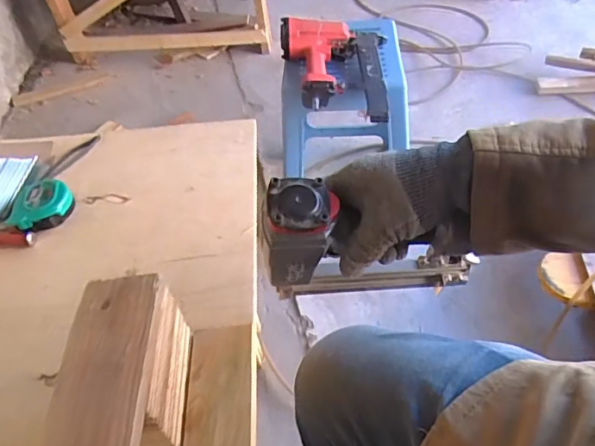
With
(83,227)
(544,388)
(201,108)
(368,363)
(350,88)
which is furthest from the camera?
(201,108)

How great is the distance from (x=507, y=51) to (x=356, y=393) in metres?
1.46

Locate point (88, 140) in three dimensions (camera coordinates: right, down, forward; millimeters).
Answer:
(-308, -123, 772)

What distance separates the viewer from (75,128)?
5.821 ft

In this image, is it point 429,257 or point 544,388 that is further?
point 429,257

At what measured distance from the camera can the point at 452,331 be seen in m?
1.25

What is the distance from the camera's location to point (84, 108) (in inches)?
71.35

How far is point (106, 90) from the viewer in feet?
6.04

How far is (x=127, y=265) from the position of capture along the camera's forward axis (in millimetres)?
625

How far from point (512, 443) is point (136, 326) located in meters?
0.34

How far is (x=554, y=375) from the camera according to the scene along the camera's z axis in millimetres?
457

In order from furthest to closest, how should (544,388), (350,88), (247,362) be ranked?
(350,88) → (247,362) → (544,388)

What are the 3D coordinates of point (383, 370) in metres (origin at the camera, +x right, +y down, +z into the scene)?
(0.098, 0.167, 0.570)

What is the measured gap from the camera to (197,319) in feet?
1.88

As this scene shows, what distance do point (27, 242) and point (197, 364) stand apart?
0.967 feet

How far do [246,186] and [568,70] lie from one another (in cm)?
137.6

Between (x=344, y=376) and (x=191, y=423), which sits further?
(x=344, y=376)

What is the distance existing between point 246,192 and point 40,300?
0.27 metres

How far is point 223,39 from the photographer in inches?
71.78

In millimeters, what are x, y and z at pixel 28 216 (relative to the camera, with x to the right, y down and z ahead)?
(-325, -9, 644)

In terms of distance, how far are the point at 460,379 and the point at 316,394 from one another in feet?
0.61

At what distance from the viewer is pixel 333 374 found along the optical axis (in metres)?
0.61

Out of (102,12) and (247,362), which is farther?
(102,12)
